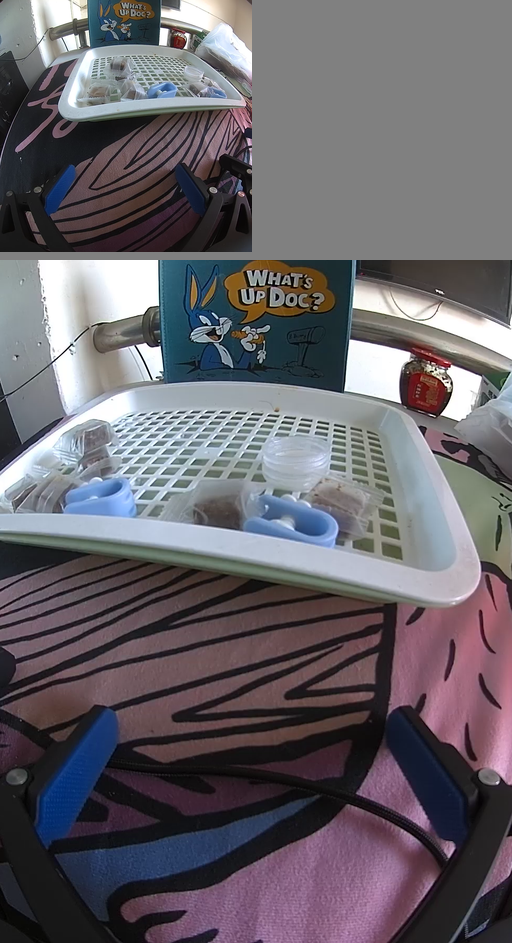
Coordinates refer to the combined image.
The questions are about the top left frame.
> Does the white slotted tray near <162, 109> appear closer to the camera than point <171, 87> in this picture? Format: JSON
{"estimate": true}
> Does point <155, 69> appear closer to the camera than point <27, 168> in this picture? Format: JSON
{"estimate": false}
> Does point <215, 85> appear closer to the camera than point <80, 219> in this picture? Format: JSON
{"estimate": false}
> Does point <109, 170> appear closer to the camera than point <154, 75> in this picture? Format: JSON
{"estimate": true}
> Can you estimate how far the white slotted tray near <162, 109> is from point <154, 75>, in centimeters? Format: JSON
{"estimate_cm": 11.9}
> Estimate the distance that separates point <171, 87> and point <215, 85>. Give it in centimeters. Format: JSON
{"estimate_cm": 11.1}
